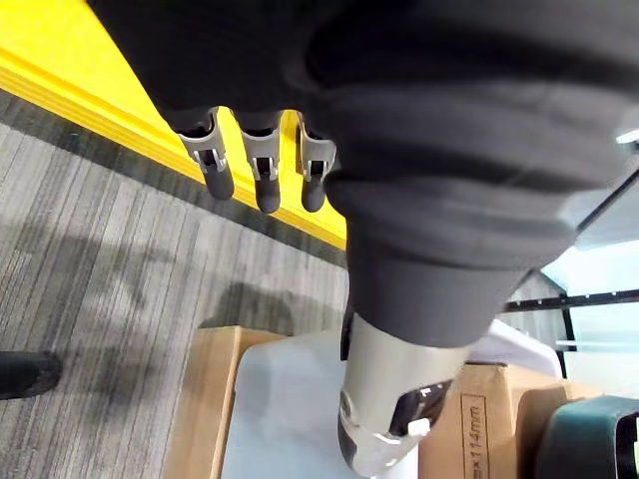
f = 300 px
For this image, determine the depth of pixel column 316, row 181.
Options: 12 inches | 6 inches | 3 inches
6 inches
Who's closer to the camera, pixel column 350, row 371 or pixel column 159, row 74?
Options: pixel column 350, row 371 | pixel column 159, row 74
pixel column 159, row 74
I'd like the distance from the camera to pixel column 180, row 298.
Options: 11 inches | 23 inches
23 inches
Is pixel column 437, row 327 more remote from the camera than pixel column 141, row 210?
Options: Yes | No
No
Looking at this photo, what's the depth of pixel column 278, row 102?
Options: 11 inches | 21 inches | 6 inches | 3 inches
3 inches
Report the point-to-point distance between pixel column 159, row 74 and pixel column 180, row 298.
Options: 47 inches | 33 inches | 23 inches
23 inches
Kindly provide the distance between pixel column 350, row 371 and pixel column 278, row 102.
Options: 7 inches | 3 inches | 1 inch | 15 inches
3 inches
